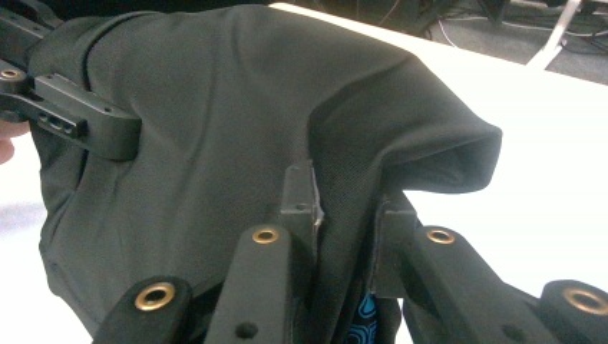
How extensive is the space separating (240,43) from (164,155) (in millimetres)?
52

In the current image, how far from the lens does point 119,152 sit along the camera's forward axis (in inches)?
4.71

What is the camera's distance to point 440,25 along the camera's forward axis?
171.8cm

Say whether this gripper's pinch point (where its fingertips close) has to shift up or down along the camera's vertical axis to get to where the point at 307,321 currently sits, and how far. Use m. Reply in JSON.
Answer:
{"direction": "down", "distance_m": 0.031}

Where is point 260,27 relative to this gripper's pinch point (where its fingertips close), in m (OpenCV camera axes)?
(-0.026, -0.064, 0.012)

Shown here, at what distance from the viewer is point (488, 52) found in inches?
59.13

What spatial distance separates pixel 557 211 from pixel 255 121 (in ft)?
0.84

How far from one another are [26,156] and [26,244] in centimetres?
13.5

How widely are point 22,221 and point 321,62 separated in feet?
1.12

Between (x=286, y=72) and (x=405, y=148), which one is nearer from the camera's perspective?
(x=405, y=148)

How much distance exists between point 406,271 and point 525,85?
1.353 ft

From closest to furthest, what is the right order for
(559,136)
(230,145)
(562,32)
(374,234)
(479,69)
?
(374,234) → (230,145) → (559,136) → (479,69) → (562,32)

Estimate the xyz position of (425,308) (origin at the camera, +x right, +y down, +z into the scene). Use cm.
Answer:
(2.5, 2.8, 6.3)

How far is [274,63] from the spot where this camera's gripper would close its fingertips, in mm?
51

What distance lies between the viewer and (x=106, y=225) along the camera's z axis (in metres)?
0.12

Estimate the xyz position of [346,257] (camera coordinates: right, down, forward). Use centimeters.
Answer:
(1.1, 2.3, 8.2)

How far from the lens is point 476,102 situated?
1.098ft

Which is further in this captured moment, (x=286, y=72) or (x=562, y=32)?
(x=562, y=32)

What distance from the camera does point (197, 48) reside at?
12.2 centimetres

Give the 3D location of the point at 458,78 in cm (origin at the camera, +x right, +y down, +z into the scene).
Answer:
(20.0, -12.1, 40.1)

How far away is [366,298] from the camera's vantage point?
0.08 metres

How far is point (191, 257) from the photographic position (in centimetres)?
9.5

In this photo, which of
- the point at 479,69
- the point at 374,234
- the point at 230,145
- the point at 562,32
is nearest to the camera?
the point at 374,234

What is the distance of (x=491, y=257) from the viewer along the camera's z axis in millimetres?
220

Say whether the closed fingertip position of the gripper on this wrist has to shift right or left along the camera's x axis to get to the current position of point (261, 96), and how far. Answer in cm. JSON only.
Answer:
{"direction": "left", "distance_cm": 2.4}

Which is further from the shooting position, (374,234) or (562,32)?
(562,32)
